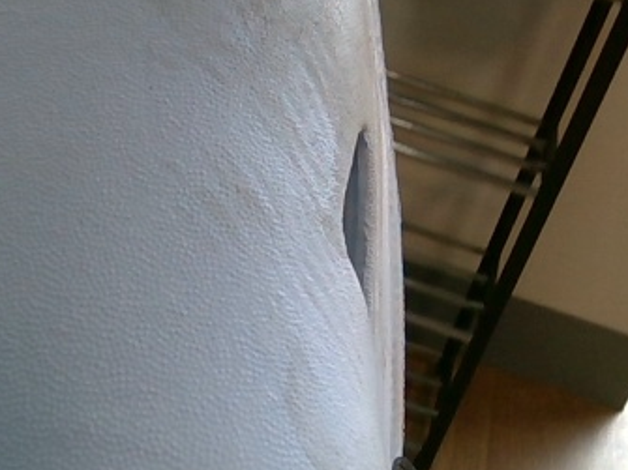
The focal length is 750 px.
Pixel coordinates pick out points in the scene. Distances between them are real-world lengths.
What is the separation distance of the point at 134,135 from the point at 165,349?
0.071 feet

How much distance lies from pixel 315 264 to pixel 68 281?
24mm

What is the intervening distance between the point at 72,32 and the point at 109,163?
16 millimetres

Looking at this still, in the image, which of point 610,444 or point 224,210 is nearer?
point 224,210

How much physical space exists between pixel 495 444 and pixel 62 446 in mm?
812

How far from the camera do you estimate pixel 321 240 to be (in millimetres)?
77

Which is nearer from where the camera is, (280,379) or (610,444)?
(280,379)

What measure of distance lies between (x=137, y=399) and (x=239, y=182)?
0.024m

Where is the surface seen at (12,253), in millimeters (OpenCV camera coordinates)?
(-28, 2, 69)

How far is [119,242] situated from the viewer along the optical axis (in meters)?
0.069

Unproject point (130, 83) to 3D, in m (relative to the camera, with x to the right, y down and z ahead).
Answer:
(-0.018, -0.015, 0.076)

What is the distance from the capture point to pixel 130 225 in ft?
0.231

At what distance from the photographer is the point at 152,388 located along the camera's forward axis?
65 mm

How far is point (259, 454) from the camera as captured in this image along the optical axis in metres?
0.066

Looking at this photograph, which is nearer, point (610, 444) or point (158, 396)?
point (158, 396)

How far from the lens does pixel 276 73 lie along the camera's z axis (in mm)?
82

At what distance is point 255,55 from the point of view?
8.2cm

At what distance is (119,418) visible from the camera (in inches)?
2.47

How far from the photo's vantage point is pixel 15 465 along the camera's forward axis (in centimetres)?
6.1

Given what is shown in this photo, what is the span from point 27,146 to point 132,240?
15 millimetres

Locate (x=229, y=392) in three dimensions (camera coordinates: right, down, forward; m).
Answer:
(-0.008, 0.014, 0.067)
